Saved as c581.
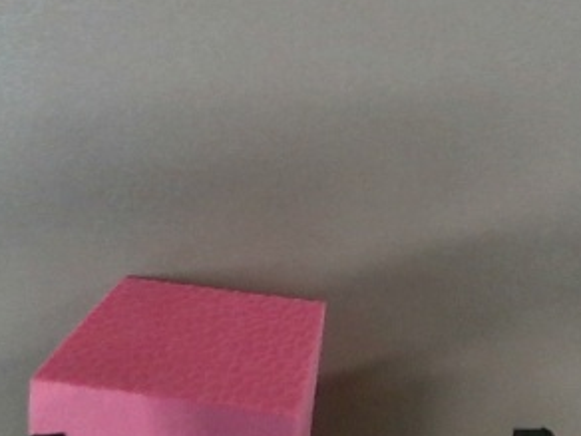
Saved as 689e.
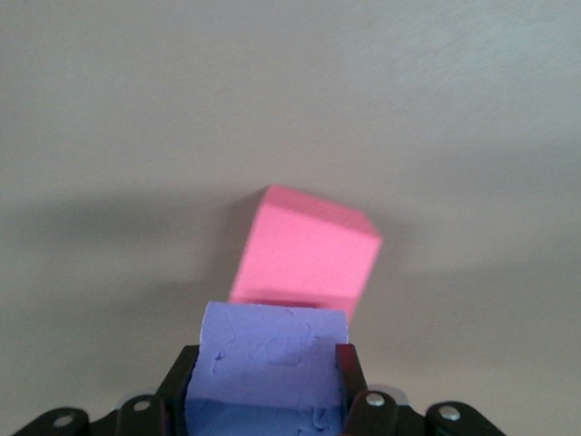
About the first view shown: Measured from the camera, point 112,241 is 9.0 inches away.
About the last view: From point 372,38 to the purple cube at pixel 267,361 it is 7.3 inches.
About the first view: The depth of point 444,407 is 8.9 inches.
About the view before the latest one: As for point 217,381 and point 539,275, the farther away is point 539,275.
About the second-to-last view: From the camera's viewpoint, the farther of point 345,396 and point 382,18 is point 345,396.
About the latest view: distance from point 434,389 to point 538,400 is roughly 2.9 inches
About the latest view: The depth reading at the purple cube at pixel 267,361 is 5.7 inches.
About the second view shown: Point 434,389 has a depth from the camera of 10.9 inches.
